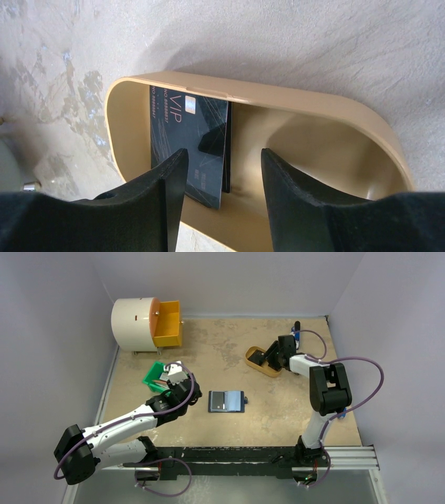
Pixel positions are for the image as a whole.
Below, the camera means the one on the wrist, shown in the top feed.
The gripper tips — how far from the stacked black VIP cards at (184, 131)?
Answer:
Roughly 3.2 centimetres
